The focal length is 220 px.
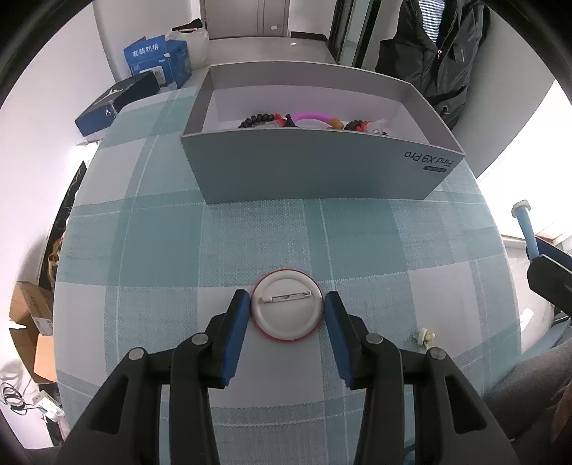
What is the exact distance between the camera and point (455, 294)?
134 mm

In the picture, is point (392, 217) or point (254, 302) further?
point (392, 217)

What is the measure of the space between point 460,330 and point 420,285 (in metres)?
0.057

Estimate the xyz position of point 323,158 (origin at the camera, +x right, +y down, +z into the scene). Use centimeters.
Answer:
(2.1, -4.8, 11.6)

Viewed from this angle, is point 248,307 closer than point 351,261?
Yes

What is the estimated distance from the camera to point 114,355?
99 mm

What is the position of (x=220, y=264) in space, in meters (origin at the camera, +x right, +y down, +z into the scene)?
(-0.041, 0.013, 0.132)

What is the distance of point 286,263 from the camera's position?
0.136m

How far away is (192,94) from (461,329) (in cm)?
36.0

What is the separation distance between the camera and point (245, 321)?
0.105 metres

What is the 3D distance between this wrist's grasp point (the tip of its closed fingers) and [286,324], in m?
0.016

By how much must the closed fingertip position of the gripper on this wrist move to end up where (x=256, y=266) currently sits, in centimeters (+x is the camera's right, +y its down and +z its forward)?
(-1.8, -2.1, 0.3)

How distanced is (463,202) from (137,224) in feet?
0.971

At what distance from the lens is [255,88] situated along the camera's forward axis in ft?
0.496

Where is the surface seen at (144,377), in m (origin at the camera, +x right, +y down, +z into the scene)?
(-0.048, 0.045, 0.053)

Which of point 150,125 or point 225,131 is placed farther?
point 150,125

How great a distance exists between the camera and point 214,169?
4.52 inches

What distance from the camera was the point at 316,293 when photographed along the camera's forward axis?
12.5 cm

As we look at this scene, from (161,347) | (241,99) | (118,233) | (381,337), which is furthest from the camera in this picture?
(241,99)

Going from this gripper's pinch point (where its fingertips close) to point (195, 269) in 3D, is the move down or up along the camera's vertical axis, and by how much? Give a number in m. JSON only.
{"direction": "up", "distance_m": 0.019}

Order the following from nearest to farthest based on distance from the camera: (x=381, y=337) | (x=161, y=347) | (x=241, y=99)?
(x=381, y=337) < (x=161, y=347) < (x=241, y=99)

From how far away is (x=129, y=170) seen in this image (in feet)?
0.505

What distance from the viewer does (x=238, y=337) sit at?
90 millimetres

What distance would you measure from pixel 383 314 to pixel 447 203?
0.131m

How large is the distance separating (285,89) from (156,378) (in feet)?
0.696

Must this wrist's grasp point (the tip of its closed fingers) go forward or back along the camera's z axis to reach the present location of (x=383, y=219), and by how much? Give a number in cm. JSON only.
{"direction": "forward", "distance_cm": 2.3}

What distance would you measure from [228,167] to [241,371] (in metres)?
0.116
